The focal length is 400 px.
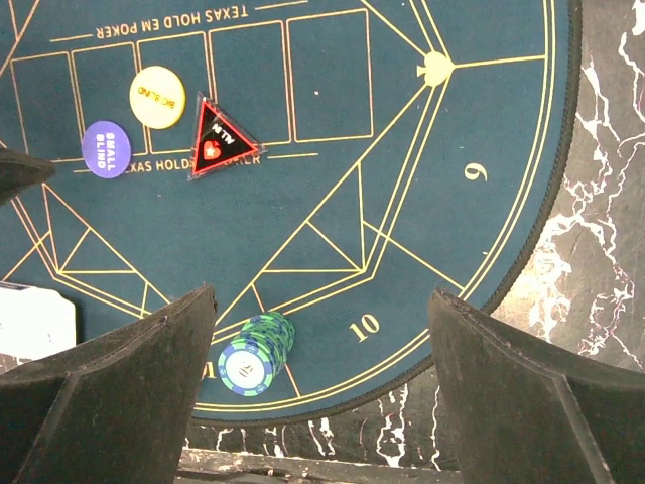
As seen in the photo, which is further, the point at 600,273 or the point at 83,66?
the point at 83,66

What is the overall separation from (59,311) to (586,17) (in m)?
0.476

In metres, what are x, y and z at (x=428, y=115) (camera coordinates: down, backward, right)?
(-0.094, -0.283, 0.076)

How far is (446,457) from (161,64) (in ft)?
1.322

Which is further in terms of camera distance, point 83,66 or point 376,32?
point 83,66

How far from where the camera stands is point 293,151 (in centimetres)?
30.7

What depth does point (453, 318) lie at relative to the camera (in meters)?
0.121

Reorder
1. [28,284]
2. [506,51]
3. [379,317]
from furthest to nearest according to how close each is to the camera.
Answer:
[28,284] → [379,317] → [506,51]

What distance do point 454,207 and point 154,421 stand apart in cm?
24.8

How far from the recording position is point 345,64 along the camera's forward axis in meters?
0.288

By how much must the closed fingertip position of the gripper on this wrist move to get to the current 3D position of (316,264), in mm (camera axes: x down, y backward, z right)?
(-5, -171, -3)

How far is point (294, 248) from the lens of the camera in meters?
0.321

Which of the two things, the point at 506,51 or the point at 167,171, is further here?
the point at 167,171

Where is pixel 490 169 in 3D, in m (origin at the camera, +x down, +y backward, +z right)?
(-0.054, -0.281, 0.119)

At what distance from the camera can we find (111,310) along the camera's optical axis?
1.206 feet

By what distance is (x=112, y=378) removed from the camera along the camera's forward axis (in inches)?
3.09

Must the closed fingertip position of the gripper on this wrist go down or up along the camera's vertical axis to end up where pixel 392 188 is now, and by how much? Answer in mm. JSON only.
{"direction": "up", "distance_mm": 63}

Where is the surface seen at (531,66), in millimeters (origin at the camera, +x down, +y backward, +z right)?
(-121, -264, 141)

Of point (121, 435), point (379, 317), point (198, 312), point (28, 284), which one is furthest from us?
point (28, 284)

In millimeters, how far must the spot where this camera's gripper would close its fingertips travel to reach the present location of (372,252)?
165

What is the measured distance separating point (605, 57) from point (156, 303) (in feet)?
1.290

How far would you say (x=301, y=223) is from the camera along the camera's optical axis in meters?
0.316

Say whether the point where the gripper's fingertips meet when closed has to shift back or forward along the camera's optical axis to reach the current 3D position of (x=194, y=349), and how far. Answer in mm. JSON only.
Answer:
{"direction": "back", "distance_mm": 22}

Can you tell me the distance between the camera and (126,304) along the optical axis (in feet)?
1.192

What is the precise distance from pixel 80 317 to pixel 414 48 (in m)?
0.376

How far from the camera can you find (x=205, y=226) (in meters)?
0.334

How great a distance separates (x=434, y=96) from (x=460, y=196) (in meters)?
0.073
